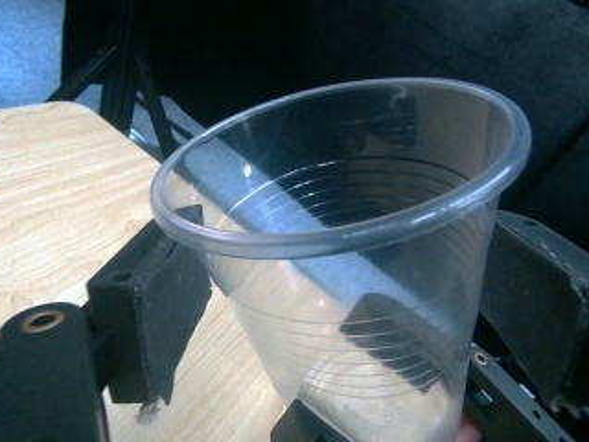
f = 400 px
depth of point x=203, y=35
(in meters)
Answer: 1.281
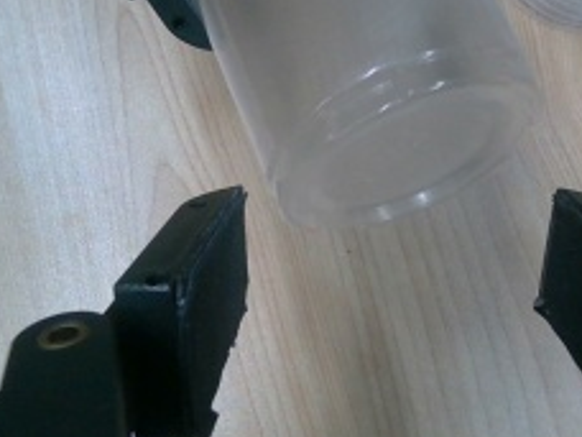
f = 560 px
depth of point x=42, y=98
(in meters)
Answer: 0.201
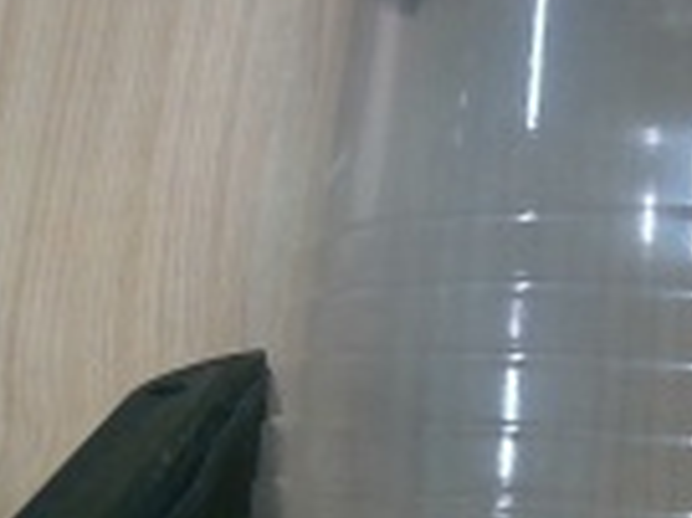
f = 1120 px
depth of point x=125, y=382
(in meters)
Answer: 0.211
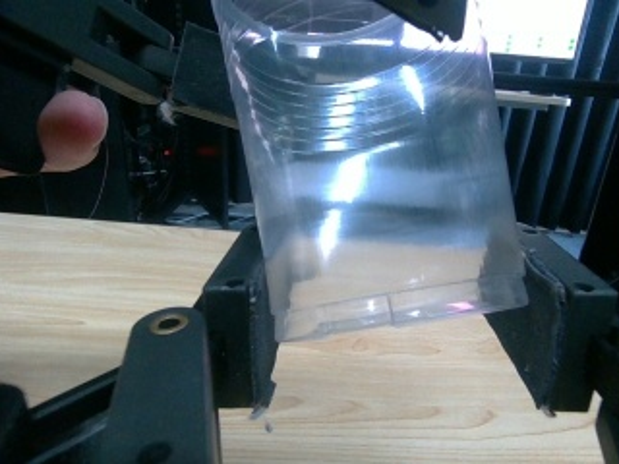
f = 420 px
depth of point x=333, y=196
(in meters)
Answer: 0.080
